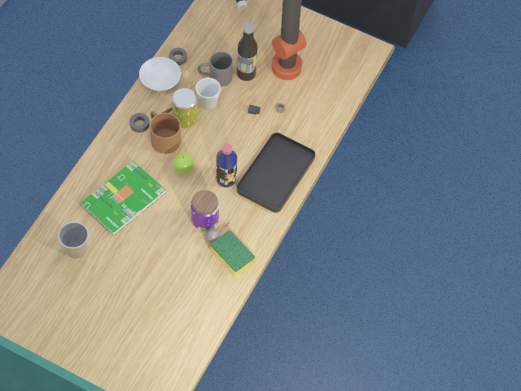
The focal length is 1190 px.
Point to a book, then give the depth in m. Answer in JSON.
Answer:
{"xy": [123, 198], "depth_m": 3.429}

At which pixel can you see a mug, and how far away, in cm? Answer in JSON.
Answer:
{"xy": [219, 68], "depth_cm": 369.3}

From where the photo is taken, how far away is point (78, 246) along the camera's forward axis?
3268mm

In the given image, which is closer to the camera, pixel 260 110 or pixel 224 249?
pixel 224 249

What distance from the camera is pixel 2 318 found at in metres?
3.239

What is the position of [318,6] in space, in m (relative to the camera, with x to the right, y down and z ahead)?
(0.232, -0.755, 4.758)

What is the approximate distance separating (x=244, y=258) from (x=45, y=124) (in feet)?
4.720

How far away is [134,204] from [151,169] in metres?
0.133

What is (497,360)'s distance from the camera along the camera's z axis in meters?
4.047

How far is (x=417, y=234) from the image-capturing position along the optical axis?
4.284 metres

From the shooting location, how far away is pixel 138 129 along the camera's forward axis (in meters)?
3.548

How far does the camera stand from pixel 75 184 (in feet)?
11.365

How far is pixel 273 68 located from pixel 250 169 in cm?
36.4

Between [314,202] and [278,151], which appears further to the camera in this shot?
[314,202]

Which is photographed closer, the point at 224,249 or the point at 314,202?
the point at 224,249

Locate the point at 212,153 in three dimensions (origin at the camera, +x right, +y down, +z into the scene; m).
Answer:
(-0.141, -0.124, 3.537)

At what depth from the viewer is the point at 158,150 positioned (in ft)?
11.557

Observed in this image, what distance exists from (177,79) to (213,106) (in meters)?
0.144

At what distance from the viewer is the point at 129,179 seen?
346.2 cm
